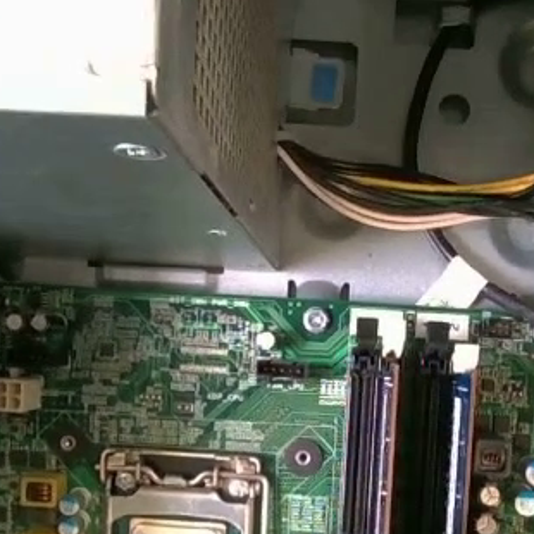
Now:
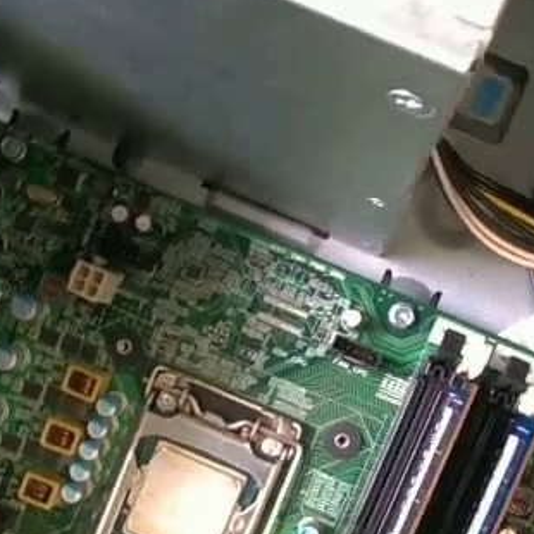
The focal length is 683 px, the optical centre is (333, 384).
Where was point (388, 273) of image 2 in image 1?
[291, 283]
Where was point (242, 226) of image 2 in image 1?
[136, 290]
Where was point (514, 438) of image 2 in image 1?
[457, 399]
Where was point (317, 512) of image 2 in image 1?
[305, 533]
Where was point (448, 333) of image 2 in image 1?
[360, 321]
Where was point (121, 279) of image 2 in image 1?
[42, 381]
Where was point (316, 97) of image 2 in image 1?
[78, 171]
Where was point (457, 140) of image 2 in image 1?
[302, 136]
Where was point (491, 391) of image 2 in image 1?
[422, 362]
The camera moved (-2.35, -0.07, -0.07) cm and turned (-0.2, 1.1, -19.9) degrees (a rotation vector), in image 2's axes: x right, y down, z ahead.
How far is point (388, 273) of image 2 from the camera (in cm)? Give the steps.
Match in image 1: (291, 283)
Lens distortion: small
Corrected for the turn = (291, 283) rotated by (0.2, -1.1, 19.9) degrees = (315, 270)
Shift in x = 315 - 388 = -73 px
Pixels from centre = 315 - 333 = -18 px
Depth = (focal length * move right - pixels from centre * move ahead) / shift = (683 * (-2.35) - (-18) * (-0.07)) / (-73) = (-1605.05 - 1.26) / (-73) = -1606.31 / (-73) = 22.0 cm
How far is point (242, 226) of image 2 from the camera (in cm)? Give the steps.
Match in image 1: (136, 290)
Lens distortion: small
Corrected for the turn = (136, 290) rotated by (0.2, -1.1, 19.9) degrees = (166, 223)
Shift in x = 166 - 242 = -76 px
Pixels from centre = 166 - 333 = -167 px
Depth = (focal length * move right - pixels from centre * move ahead) / shift = (683 * (-2.35) - (-167) * (-0.07)) / (-76) = (-1605.05 - 11.69) / (-76) = -1616.74 / (-76) = 21.3 cm
